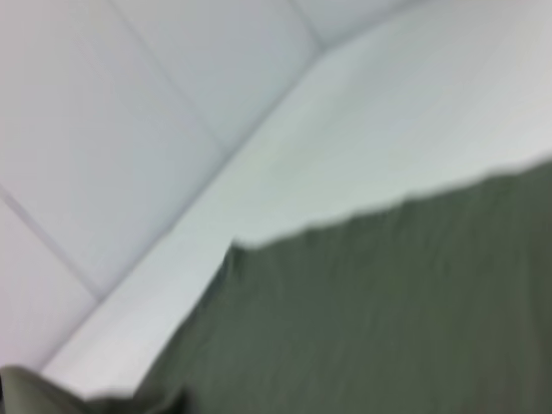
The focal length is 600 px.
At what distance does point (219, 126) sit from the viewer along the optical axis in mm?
1225

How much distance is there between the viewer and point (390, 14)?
1.225 metres

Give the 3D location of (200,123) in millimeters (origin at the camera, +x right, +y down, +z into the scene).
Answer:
(-151, -167, 1198)

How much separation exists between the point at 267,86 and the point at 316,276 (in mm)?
773

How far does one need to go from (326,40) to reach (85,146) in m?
0.605

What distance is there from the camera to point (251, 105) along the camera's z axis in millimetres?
1281

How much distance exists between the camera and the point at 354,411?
0.428m

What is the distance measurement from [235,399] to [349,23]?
3.164 ft

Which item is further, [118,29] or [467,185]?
[118,29]

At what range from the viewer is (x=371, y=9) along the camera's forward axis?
124.1 cm

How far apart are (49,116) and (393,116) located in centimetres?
57.1

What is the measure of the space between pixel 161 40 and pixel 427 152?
0.670m

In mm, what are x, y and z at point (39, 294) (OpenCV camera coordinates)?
(-379, 141, 973)

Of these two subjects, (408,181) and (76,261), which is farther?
(76,261)

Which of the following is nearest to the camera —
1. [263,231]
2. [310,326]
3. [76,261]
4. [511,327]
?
[511,327]

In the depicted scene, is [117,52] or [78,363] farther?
[117,52]

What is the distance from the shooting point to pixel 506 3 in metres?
0.912

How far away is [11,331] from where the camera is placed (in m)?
0.939

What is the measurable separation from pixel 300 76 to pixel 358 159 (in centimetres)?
62.1

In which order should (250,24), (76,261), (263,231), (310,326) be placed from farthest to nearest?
(250,24), (76,261), (263,231), (310,326)

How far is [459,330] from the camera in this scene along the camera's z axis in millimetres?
422

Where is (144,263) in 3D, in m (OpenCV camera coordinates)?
(-0.236, 0.102, 1.081)

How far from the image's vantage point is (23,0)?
1.004 metres
